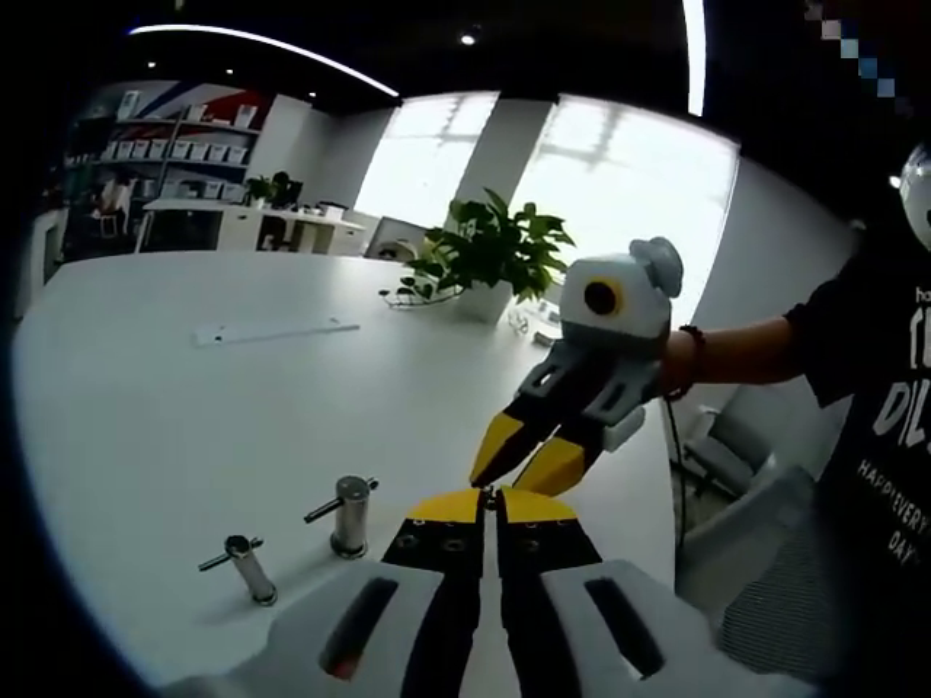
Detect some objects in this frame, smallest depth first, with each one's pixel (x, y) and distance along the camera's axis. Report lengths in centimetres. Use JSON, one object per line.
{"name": "green potted plant", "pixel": [489, 256], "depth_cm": 75.2}
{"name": "gray chair", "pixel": [730, 452], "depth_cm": 149.9}
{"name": "white desk", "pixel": [239, 230], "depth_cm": 184.0}
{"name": "green potted plant", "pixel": [261, 189], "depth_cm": 213.0}

